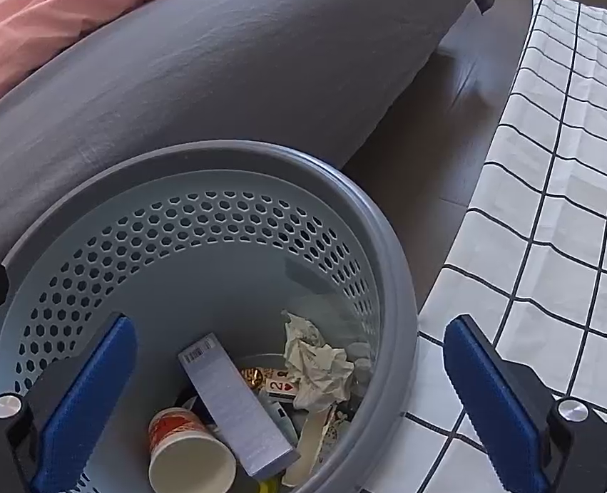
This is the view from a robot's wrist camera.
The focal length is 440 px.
What's the depth to the spot at pixel [205, 247], in mm? Roughly is fine. 352 millimetres
How far do you reckon the spot at pixel [464, 229] is from the spot at pixel [177, 75], in mm? Roughly is fine. 293 millimetres
Please compare the spot at pixel [66, 198] and the spot at pixel [344, 203] and say which is nearer to the camera. The spot at pixel [344, 203]
Which is nearer to the camera, would you say: the spot at pixel [177, 75] or the spot at pixel [464, 229]? The spot at pixel [464, 229]
